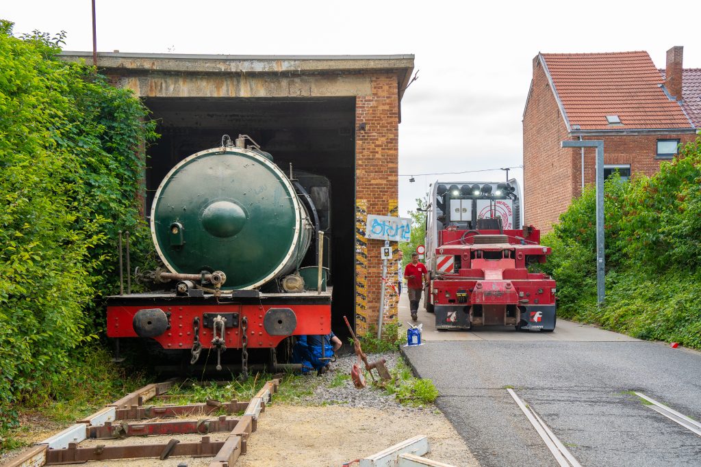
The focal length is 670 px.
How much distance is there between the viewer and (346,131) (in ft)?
49.4

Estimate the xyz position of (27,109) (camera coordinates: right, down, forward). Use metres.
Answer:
(-3.04, -1.17, 6.26)

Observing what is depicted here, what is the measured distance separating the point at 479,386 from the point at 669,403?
6.57 ft

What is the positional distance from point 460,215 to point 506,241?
2.80 m

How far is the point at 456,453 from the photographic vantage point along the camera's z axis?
17.0ft

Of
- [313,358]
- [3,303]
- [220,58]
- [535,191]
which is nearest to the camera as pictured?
[3,303]

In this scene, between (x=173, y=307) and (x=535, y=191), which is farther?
(x=535, y=191)

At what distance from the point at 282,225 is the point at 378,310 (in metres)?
3.85

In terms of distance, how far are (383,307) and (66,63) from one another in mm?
5946

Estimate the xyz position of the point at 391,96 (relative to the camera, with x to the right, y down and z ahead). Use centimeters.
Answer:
(68, -228, 1103)

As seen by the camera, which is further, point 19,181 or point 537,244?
point 537,244

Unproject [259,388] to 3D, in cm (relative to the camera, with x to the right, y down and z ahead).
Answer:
(-101, 172, 738)

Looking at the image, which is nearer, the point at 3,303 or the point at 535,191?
the point at 3,303

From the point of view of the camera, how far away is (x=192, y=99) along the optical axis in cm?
1119

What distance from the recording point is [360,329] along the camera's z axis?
36.3 ft

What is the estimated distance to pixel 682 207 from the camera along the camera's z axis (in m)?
12.5

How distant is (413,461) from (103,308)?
5570 mm

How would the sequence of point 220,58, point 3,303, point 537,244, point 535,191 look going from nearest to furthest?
point 3,303 < point 220,58 < point 537,244 < point 535,191

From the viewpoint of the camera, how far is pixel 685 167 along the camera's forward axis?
1295 cm

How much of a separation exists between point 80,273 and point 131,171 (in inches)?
117

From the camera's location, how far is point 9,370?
5422mm

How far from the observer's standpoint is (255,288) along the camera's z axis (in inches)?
304

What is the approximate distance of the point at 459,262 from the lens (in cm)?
1430
